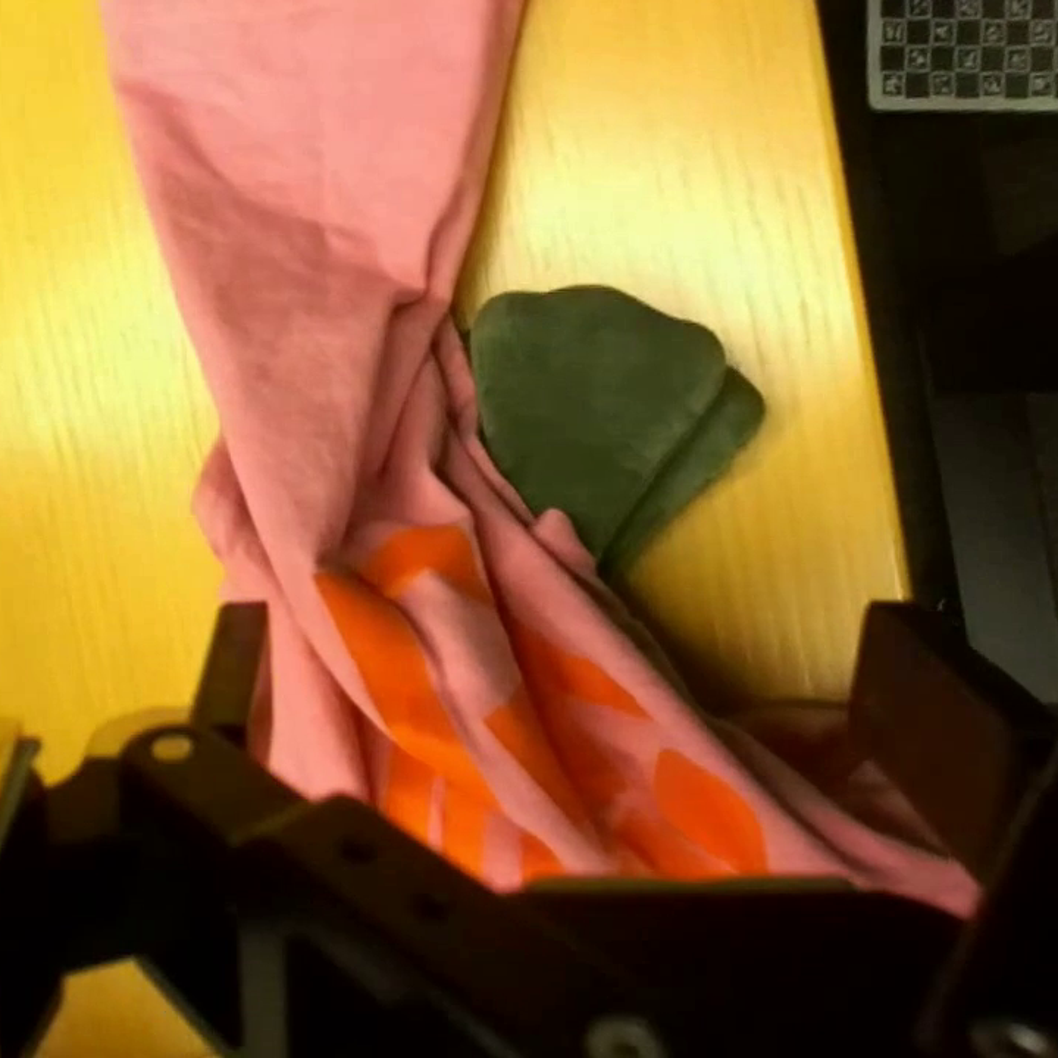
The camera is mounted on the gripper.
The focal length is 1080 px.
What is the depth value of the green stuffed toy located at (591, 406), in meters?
0.291 m, roughly.
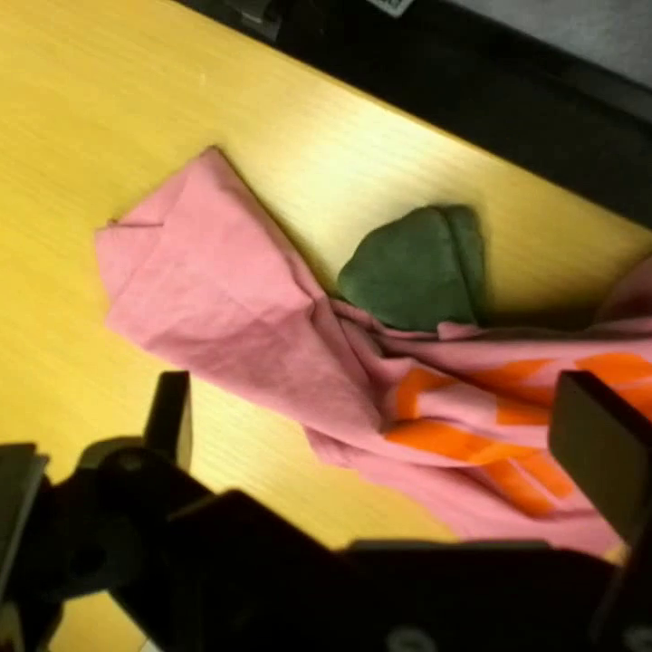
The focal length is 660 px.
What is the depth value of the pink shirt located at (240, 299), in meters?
0.403 m, roughly.
